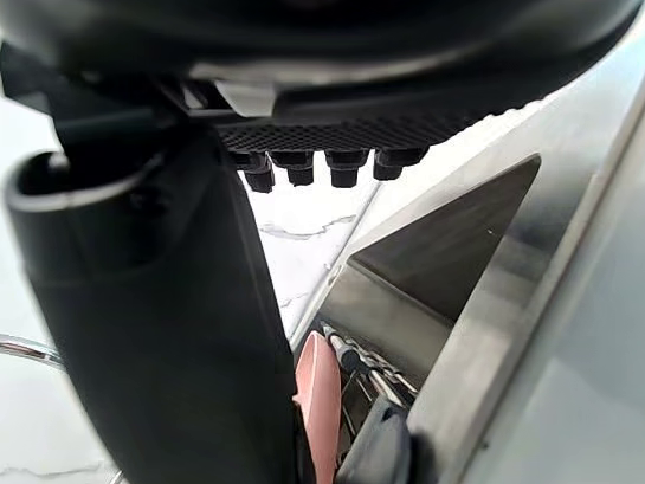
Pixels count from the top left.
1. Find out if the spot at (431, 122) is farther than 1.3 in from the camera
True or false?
true
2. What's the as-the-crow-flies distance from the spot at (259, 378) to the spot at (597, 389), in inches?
~2.0 in
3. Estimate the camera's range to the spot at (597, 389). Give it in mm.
Roughly 42 mm from the viewpoint.
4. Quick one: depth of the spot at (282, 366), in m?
The depth is 0.072 m.
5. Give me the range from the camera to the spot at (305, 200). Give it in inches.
It's roughly 22.8 in from the lens.
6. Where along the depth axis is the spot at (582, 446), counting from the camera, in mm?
40 mm.
